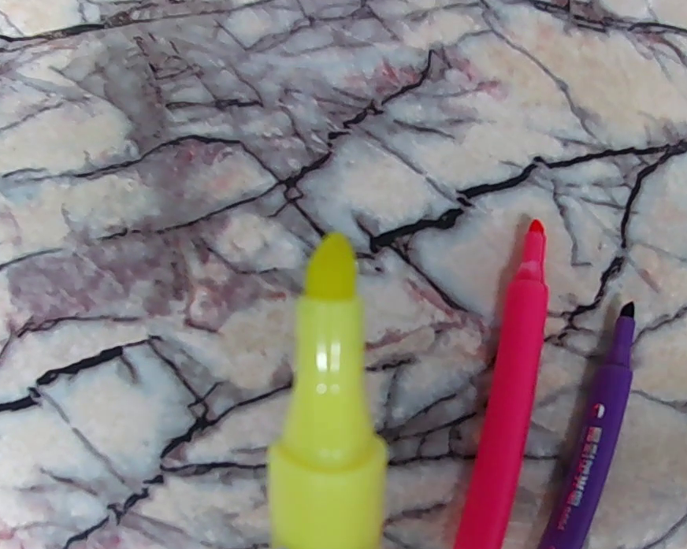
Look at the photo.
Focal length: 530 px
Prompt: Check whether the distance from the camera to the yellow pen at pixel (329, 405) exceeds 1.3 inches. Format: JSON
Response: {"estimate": true}

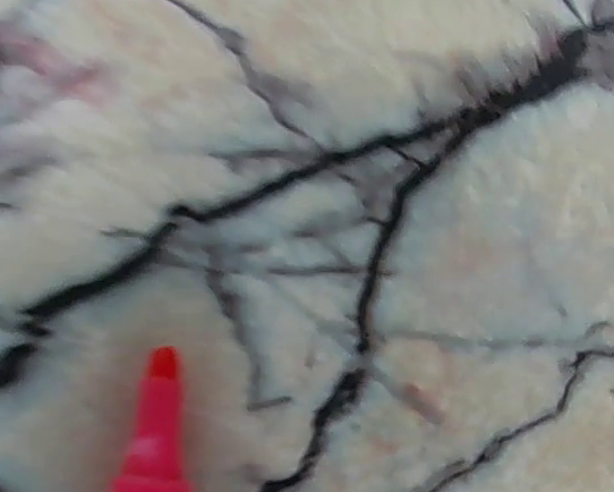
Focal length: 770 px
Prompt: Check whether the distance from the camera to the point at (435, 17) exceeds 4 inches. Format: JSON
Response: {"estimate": true}

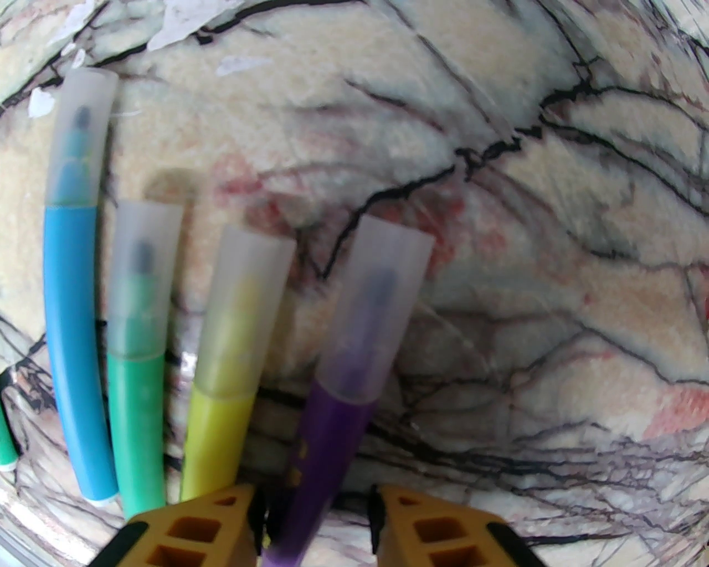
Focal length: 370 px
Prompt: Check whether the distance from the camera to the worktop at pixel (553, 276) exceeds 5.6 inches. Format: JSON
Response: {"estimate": false}

